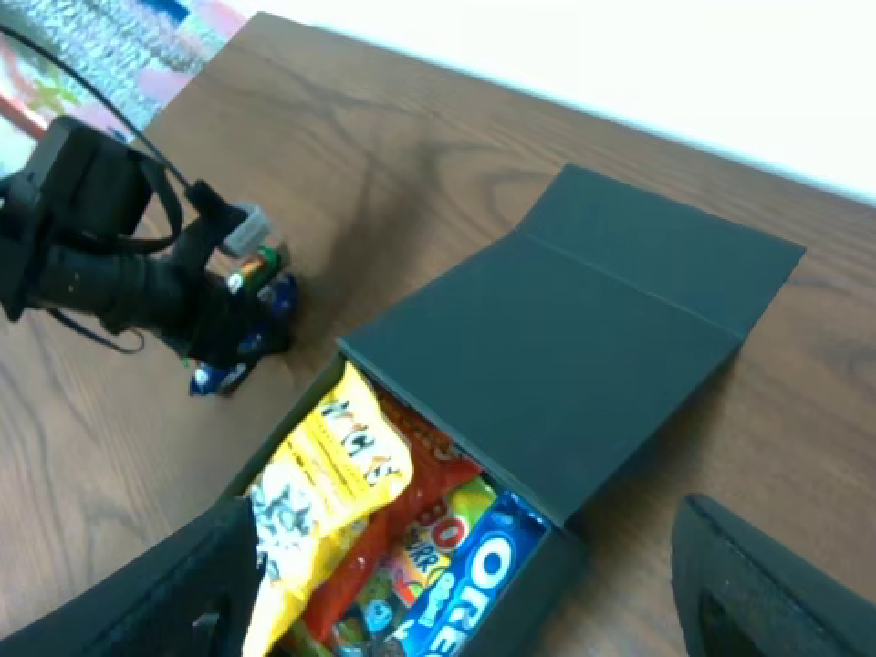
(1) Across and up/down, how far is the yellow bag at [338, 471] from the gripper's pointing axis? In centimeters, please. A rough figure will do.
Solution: 7 cm left, 16 cm down
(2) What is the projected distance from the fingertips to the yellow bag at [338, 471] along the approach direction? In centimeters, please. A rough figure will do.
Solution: 22 cm
